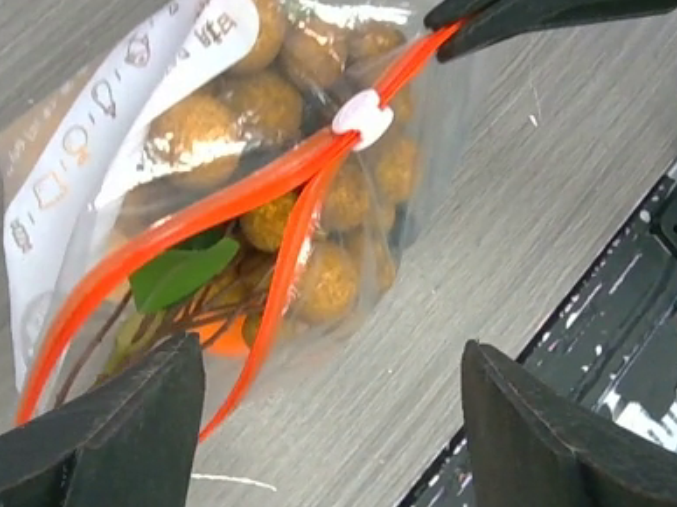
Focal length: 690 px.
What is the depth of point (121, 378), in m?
0.116
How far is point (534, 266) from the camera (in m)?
0.448
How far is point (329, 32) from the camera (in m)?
0.215
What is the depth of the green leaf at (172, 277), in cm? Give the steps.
Real size ≈ 3.4 cm
Edge pixels: (135, 302), (231, 238)
Size in pixels = √((231 − 135)² + (302 − 238)²) = 115 px
Distance from the camera = focal length × real size ÷ size in pixels = 690 × 3.4 ÷ 115 = 20.4 cm
